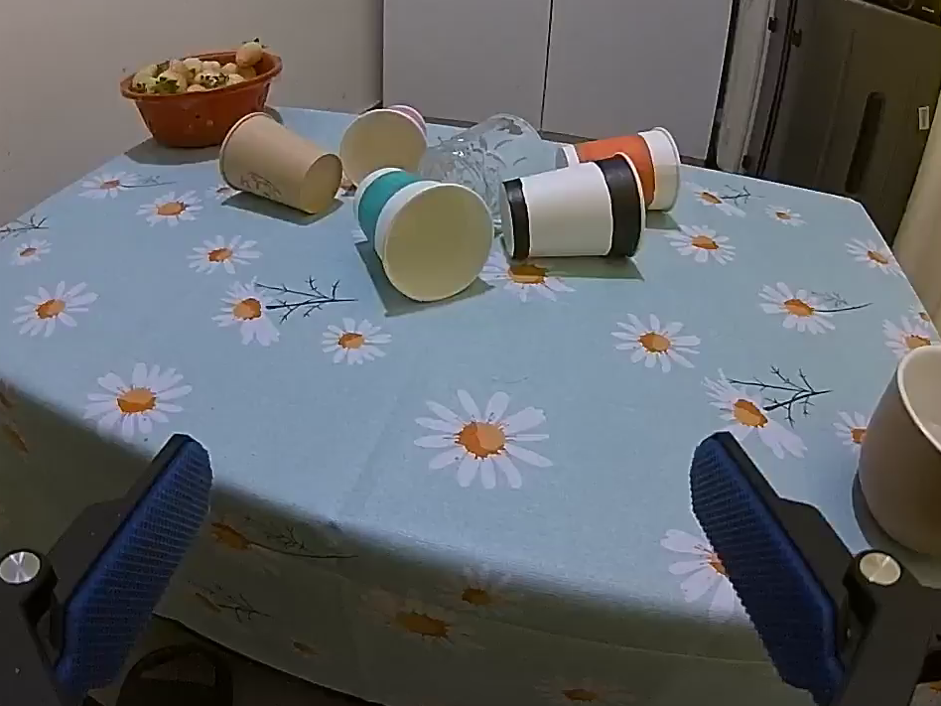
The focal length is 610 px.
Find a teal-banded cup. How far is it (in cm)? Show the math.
Location: (427, 237)
Edge pixels: (375, 253), (482, 198)
Span in the image = sqrt((482 - 375)**2 + (253 - 198)**2) = 120 px
Real span ~ 7.4 cm
Distance = focal length * real span / span in the image = 610 * 7.4 / 120 = 37.6 cm
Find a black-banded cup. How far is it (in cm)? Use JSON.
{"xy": [579, 210], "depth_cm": 40.3}
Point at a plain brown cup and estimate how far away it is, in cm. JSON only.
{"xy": [278, 178], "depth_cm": 46.4}
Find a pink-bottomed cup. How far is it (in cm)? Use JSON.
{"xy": [382, 143], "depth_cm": 49.4}
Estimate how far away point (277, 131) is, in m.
0.480
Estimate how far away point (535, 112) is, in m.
1.754
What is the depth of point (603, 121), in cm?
170.2
